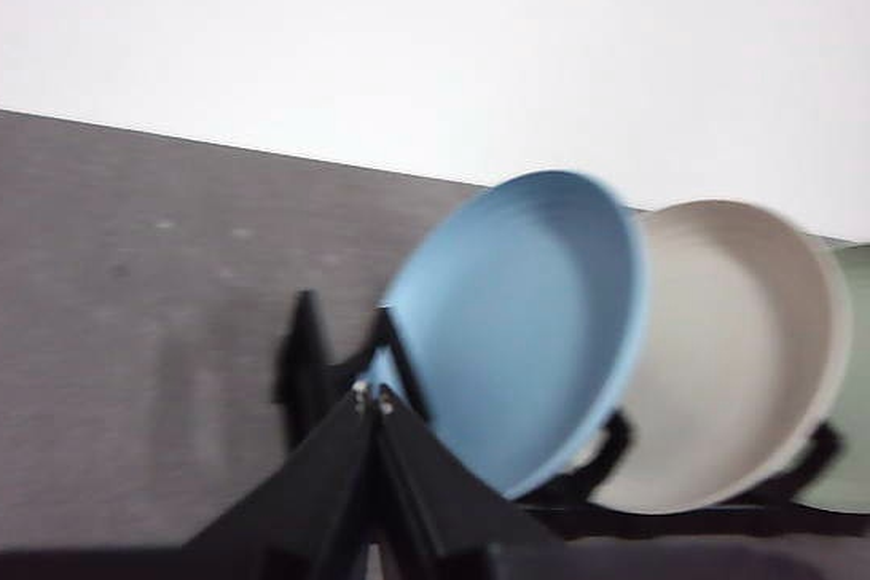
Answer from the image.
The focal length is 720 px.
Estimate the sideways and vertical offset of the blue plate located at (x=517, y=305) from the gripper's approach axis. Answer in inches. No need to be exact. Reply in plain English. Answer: In the end effector's frame, pointing the fingers straight at the blue plate located at (x=517, y=305) calls for a shift of 3 inches to the right and 4 inches down.
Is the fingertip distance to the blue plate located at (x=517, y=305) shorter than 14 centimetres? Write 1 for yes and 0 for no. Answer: 0
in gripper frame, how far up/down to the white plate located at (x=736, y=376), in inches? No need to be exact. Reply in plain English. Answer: The up/down move of the end effector in its own frame that lines it up with the white plate located at (x=736, y=376) is 5 inches down.
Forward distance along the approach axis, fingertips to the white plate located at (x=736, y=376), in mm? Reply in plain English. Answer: In the pointing direction, the distance still to close between the jaws and the white plate located at (x=736, y=376) is 249 millimetres.
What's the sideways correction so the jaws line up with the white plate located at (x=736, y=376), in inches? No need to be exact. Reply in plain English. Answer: Measured left/right from the fingertips, the white plate located at (x=736, y=376) sits 8 inches to the right.
